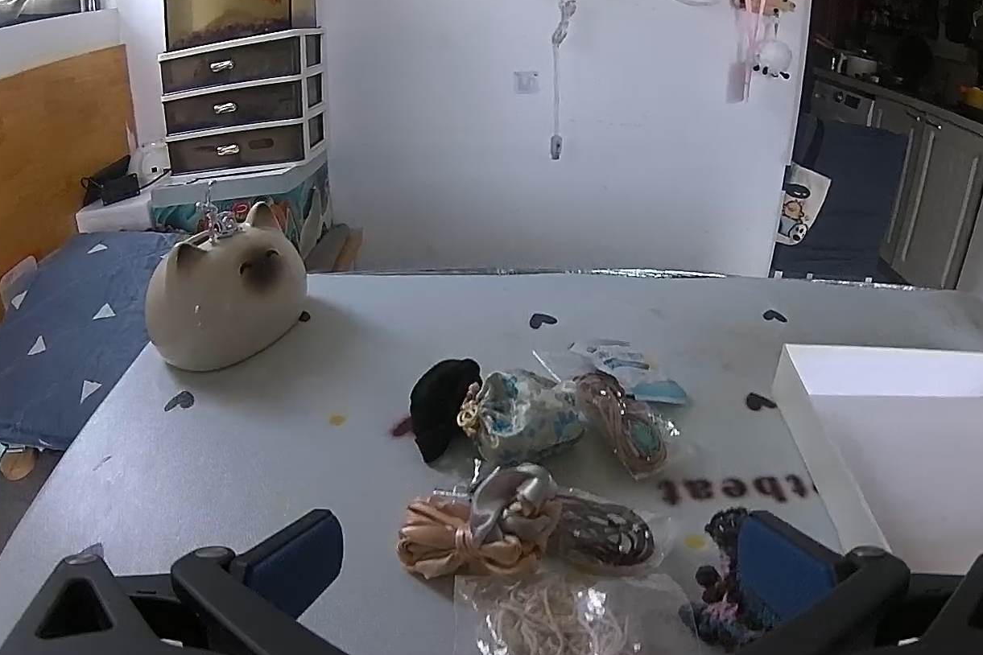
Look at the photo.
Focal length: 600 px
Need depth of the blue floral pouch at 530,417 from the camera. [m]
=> It's about 0.396 m away.
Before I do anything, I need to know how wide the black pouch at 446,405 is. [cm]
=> Maybe 3.5 cm.
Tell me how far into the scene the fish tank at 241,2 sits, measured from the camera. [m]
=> The depth is 0.930 m.
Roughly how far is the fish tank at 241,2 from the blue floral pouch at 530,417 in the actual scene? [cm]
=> Approximately 112.0 cm.
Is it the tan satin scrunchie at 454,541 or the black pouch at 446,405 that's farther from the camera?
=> the black pouch
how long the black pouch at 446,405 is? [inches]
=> 2.9 in end to end.
